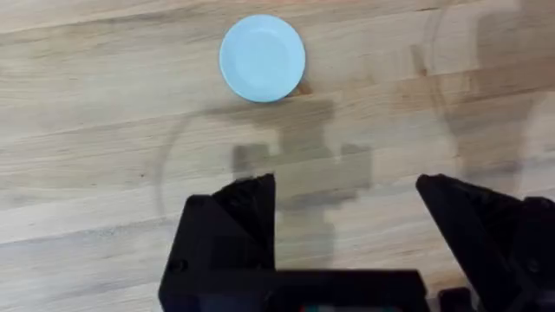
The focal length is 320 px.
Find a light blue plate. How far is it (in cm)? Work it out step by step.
Position in the image: (263, 56)
Edges: (219, 58), (304, 58)
Size in the image = 304 - 219 = 85 px
Real size ≈ 11.4 cm
Distance = focal length · real size / size in the image = 320 · 11.4 / 85 = 42.9 cm
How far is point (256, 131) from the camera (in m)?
0.440
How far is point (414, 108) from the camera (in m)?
0.448
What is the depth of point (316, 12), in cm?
43.0
